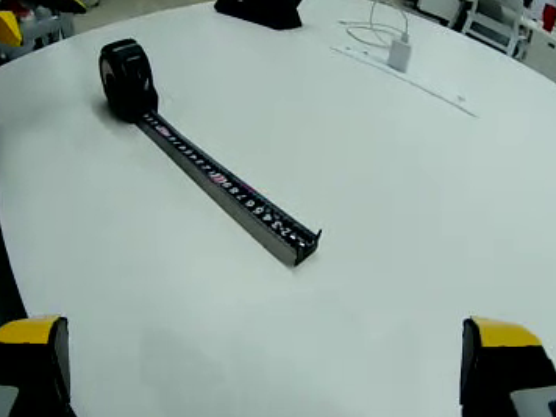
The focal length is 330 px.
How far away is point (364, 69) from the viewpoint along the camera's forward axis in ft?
1.655

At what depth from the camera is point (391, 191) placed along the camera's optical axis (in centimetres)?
30.7

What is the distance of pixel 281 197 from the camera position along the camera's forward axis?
0.949 ft

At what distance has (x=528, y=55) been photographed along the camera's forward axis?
2.187 meters

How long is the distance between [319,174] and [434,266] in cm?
13.7

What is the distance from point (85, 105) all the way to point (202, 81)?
0.545ft

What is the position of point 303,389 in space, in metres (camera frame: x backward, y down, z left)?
(-0.181, 0.111, -0.017)

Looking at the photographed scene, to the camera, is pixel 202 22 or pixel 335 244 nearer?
pixel 335 244

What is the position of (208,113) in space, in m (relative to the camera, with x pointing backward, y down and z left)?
(-0.371, -0.111, 0.081)

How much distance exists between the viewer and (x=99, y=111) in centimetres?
35.8

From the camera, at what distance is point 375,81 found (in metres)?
0.476

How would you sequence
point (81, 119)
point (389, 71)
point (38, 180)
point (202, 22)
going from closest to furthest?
1. point (38, 180)
2. point (81, 119)
3. point (389, 71)
4. point (202, 22)

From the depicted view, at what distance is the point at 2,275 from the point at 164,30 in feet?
1.847

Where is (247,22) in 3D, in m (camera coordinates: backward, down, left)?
(-0.638, -0.402, 0.062)

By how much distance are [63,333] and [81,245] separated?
152mm

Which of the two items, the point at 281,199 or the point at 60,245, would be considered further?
the point at 281,199

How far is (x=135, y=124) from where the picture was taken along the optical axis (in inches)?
13.52

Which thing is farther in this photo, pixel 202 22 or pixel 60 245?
pixel 202 22

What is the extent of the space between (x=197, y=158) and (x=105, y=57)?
0.560ft

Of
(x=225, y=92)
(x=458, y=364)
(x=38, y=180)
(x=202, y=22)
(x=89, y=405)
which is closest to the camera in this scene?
(x=89, y=405)

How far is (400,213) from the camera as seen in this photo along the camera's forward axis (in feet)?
0.946

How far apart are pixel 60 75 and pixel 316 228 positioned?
479 mm

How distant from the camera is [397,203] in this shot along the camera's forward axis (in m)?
0.297
